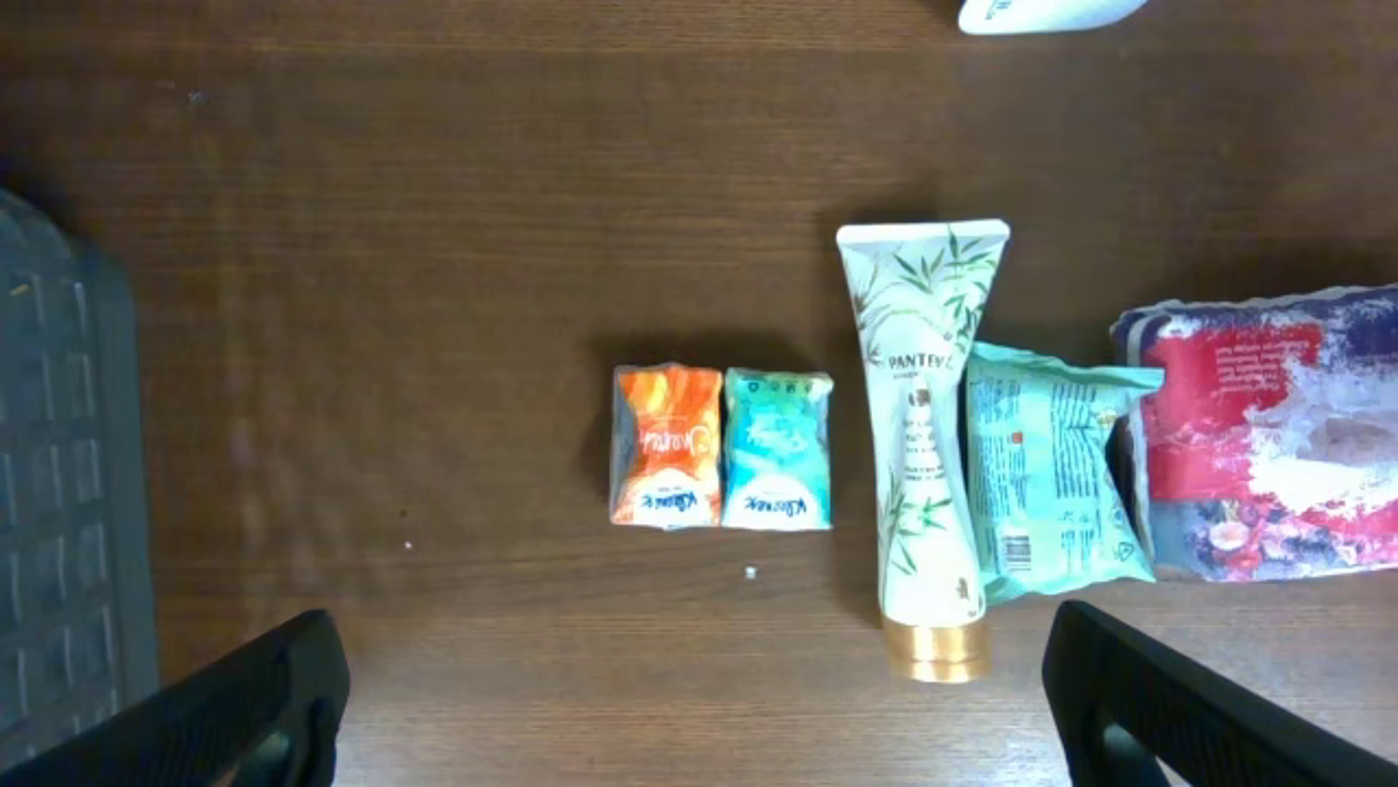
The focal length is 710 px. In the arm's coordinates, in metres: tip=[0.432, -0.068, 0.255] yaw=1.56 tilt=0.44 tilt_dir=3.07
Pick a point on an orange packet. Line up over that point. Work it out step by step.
Orange packet: pixel (667, 438)
Where the gripper would land: (685, 460)
Error right in the image ≈ -0.008 m
Error up in the image ≈ 0.010 m
Image right, in the arm's axes = (cos(yaw), sin(yaw)) = (cos(1.56), sin(1.56)) = (0.011, 1.000)
Image up, in the arm's axes = (-sin(yaw), cos(yaw)) = (-1.000, 0.011)
Move = error right × image right + error up × image up = -0.008 × (0.011, 1.000) + 0.010 × (-1.000, 0.011) = (-0.010, -0.008) m
New position = tip + move = (0.432, -0.068) + (-0.010, -0.008) = (0.422, -0.076) m
Distance to move = √((-0.010)² + (-0.008)²) = 0.013 m
Lined up already (within 0.02 m)? 0.013 < 0.02, so yes
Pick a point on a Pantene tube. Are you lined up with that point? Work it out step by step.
Pantene tube: pixel (920, 265)
Where the gripper would land: (685, 460)
Error right in the image ≈ 0.106 m
Error up in the image ≈ 0.090 m
Image right, in the arm's axes = (cos(yaw), sin(yaw)) = (cos(1.56), sin(1.56)) = (0.011, 1.000)
Image up, in the arm's axes = (-sin(yaw), cos(yaw)) = (-1.000, 0.011)
Move = error right × image right + error up × image up = 0.106 × (0.011, 1.000) + 0.090 × (-1.000, 0.011) = (-0.089, 0.107) m
New position = tip + move = (0.432, -0.068) + (-0.089, 0.107) = (0.343, 0.039) m
Distance to move = √((-0.089)² + 0.107²) = 0.139 m
Lined up (within 0.02 m)? 0.139 ≥ 0.02, so no
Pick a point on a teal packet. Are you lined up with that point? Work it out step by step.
Teal packet: pixel (1056, 536)
Where the gripper would land: (685, 460)
Error right in the image ≈ 0.174 m
Error up in the image ≈ -0.034 m
Image right, in the arm's axes = (cos(yaw), sin(yaw)) = (cos(1.56), sin(1.56)) = (0.011, 1.000)
Image up, in the arm's axes = (-sin(yaw), cos(yaw)) = (-1.000, 0.011)
Move = error right × image right + error up × image up = 0.174 × (0.011, 1.000) + (-0.034) × (-1.000, 0.011) = (0.036, 0.174) m
New position = tip + move = (0.432, -0.068) + (0.036, 0.174) = (0.468, 0.106) m
Distance to move = √(0.036² + 0.174²) = 0.178 m
Lined up (within 0.02 m)? 0.178 ≥ 0.02, so no
